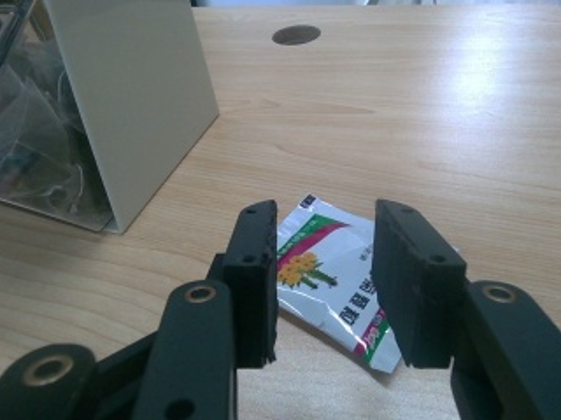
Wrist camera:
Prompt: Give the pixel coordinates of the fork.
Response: I can't find the fork in this picture.

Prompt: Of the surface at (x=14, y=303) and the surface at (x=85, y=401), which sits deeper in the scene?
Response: the surface at (x=14, y=303)

